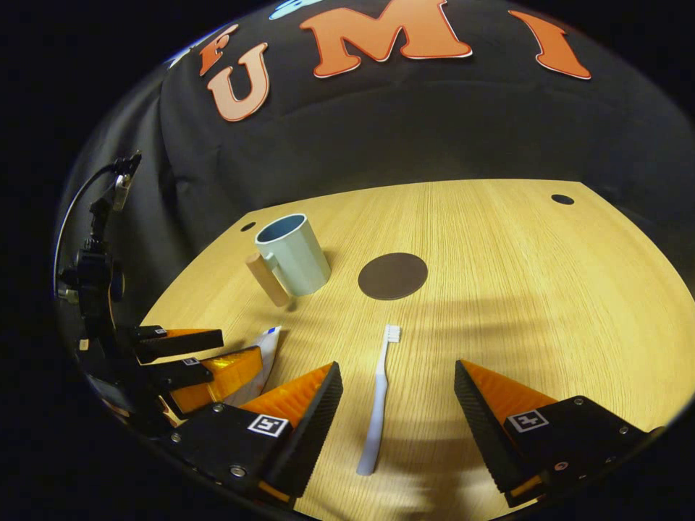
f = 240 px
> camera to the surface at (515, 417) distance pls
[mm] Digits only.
52
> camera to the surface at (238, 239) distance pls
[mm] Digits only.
626
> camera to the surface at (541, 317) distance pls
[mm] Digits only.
166
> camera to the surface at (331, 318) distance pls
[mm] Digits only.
270
